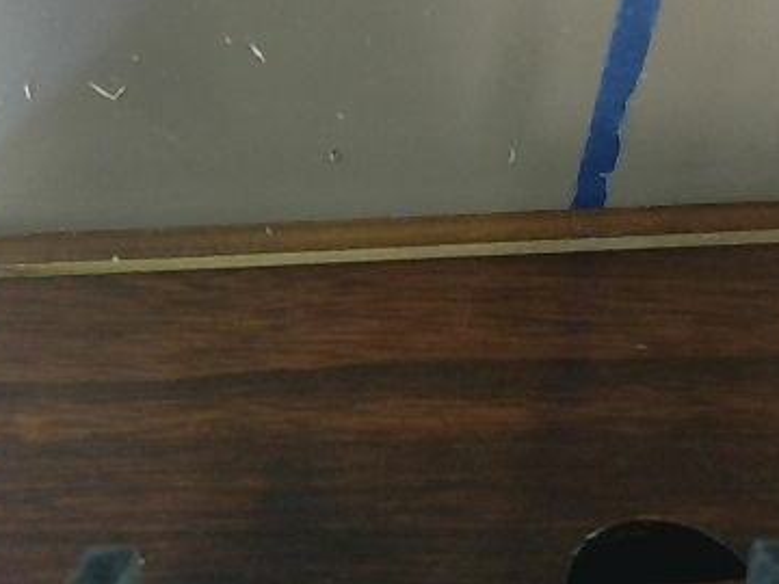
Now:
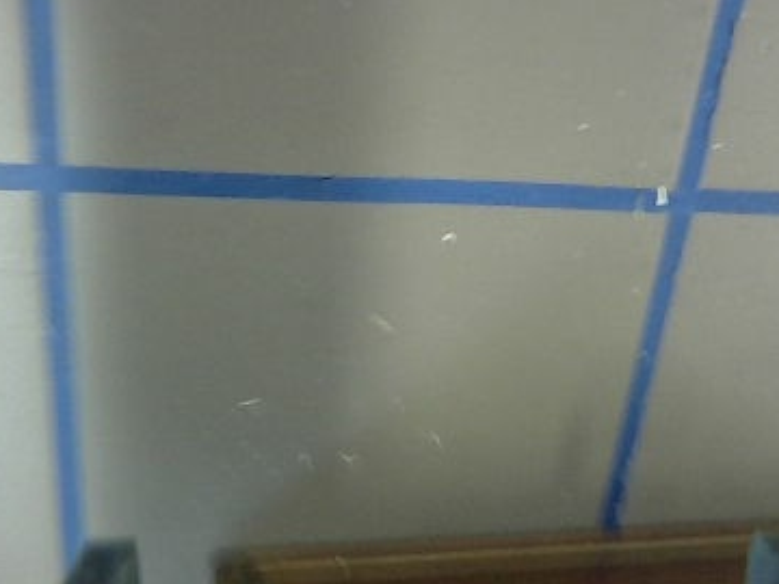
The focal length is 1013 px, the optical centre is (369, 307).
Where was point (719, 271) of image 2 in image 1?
out of view
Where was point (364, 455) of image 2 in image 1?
[133, 84]
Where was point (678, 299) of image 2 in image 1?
out of view
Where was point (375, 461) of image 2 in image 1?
[156, 96]
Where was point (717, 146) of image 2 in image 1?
out of view
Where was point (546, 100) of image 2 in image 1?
out of view
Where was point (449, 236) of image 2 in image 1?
out of view
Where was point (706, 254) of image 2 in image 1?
out of view
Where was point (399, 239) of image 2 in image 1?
out of view
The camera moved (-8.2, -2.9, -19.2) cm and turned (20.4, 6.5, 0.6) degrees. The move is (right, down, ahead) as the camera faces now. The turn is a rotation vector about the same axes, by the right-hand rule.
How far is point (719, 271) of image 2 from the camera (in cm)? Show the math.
Match in image 1: out of view, so can't triangulate
Depth ≈ 41.6 cm
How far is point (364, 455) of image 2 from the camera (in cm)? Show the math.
Match in image 1: (133, 84)
Lens distortion: small
Without the rotation = (133, 84) rotated by (-20.4, -6.5, -0.6) degrees = (11, 451)
Disparity in x = 11 − 364 = -353 px
Pixels from centre = 11 − 369 = -358 px
Depth = (focal length × move right − pixels from centre × move ahead) / disparity = (1013 × (-8.2) − (-358) × (-19.2)) / (-353) = (-8306.6 − 6873.6) / (-353) = -15180.2 / (-353) = 43.0 cm
